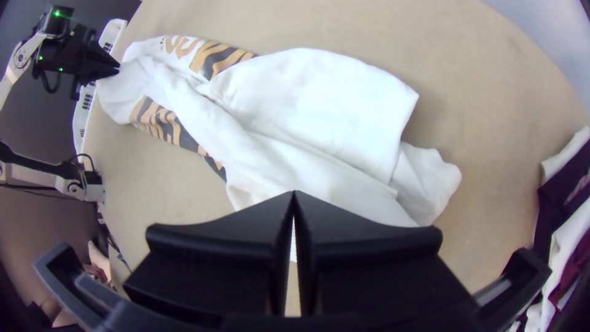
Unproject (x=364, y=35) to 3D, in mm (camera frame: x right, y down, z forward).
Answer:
(75, -115, 201)

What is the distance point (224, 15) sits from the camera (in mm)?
273

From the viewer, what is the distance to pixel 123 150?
0.34 metres

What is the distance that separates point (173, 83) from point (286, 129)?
0.17m

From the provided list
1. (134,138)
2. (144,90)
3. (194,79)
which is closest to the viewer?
(194,79)

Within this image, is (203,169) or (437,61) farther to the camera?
(203,169)

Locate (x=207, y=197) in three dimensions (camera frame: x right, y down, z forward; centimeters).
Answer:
(-11.2, 7.1, 24.6)

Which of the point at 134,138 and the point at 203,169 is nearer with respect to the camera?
the point at 203,169

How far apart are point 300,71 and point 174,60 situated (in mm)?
218

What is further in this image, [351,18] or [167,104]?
[167,104]

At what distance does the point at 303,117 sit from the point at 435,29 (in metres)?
0.18

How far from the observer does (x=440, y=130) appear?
0.553 feet

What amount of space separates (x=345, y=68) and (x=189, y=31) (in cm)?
29.1

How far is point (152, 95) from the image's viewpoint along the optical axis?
10.70 inches

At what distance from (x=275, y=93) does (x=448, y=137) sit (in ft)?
0.56

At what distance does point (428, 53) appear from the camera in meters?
0.18

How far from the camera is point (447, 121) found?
0.17 m

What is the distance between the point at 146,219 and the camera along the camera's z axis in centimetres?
29.2

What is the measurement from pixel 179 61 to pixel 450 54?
0.35m

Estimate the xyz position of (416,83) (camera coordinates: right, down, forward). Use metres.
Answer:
(0.120, -0.057, 0.180)

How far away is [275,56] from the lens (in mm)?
184

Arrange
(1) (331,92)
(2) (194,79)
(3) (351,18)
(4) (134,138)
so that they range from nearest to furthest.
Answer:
(1) (331,92) < (3) (351,18) < (2) (194,79) < (4) (134,138)

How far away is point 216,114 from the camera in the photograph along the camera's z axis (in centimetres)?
18.0
